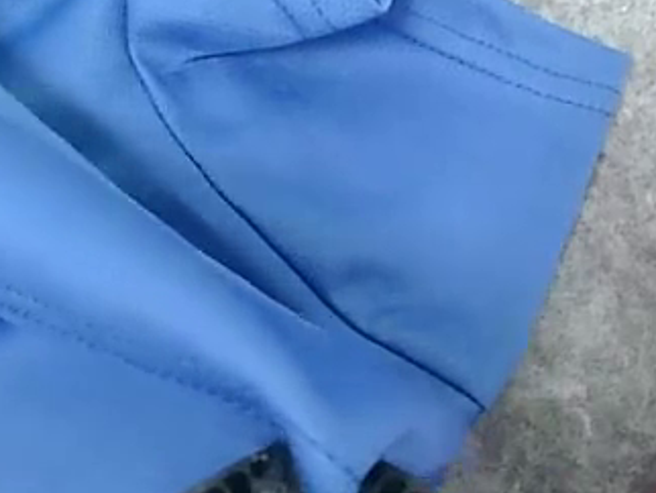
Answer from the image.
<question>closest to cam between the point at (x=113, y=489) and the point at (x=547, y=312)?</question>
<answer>point at (x=113, y=489)</answer>
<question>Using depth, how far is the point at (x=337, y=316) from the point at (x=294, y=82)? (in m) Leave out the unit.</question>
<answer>0.052</answer>
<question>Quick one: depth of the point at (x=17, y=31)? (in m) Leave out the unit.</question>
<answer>0.188</answer>
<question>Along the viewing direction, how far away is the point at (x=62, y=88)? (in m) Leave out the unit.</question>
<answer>0.188</answer>
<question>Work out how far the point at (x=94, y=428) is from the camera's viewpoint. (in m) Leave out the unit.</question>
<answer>0.171</answer>
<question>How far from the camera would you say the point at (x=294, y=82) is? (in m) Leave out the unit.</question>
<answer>0.199</answer>
